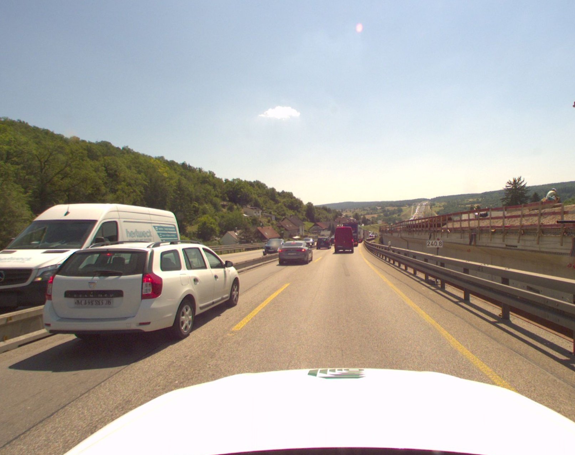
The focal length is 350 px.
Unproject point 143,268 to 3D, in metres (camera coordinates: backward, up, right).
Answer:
(-4.92, -0.55, -1.90)

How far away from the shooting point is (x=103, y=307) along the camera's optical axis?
176 inches

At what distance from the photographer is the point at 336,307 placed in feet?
24.8

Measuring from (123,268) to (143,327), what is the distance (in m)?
0.77

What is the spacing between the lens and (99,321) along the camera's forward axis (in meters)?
4.49

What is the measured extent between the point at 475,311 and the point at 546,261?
42.1ft

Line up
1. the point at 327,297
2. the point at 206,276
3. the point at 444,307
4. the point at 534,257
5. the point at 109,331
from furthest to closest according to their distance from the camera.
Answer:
1. the point at 534,257
2. the point at 327,297
3. the point at 444,307
4. the point at 206,276
5. the point at 109,331

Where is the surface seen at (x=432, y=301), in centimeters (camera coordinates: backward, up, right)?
(-786, -174, 350)

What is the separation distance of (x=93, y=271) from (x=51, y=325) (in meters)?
0.75

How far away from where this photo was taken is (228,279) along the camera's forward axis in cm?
778

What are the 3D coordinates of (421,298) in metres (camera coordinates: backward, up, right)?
(-8.25, -1.76, 3.38)

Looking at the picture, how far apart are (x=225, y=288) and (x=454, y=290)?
22.8 feet

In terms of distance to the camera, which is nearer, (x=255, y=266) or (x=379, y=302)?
(x=379, y=302)

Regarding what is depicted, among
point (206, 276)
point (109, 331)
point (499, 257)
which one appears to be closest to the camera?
point (109, 331)

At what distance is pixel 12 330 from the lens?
465 cm

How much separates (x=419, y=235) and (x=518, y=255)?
812 inches

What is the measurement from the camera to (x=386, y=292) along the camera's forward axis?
940cm

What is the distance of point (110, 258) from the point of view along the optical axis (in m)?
4.71

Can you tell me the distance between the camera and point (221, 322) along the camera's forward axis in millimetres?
6708

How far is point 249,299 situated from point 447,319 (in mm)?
4913

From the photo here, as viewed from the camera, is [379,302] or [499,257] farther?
[499,257]

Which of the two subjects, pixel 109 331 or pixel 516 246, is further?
pixel 516 246

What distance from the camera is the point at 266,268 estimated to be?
1872 cm
